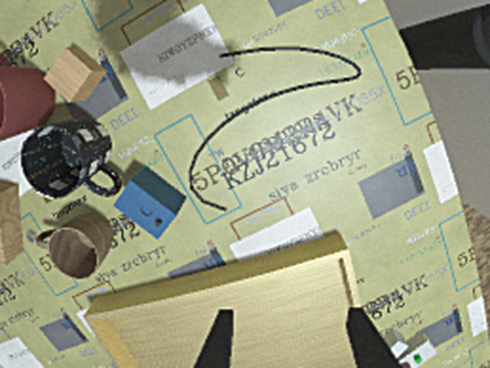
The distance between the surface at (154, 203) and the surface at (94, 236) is 3.7 in.
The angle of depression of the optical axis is 74°.
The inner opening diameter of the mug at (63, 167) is 3.1 in.
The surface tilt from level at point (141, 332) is 0°.
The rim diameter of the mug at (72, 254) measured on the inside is 2.7 in.
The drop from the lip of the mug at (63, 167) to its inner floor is 3.5 in.
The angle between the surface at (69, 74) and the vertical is 90°.
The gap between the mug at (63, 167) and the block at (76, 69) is 0.8 in.
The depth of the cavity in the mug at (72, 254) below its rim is 2.8 in.
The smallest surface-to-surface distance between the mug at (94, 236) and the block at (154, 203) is 2.0 in.
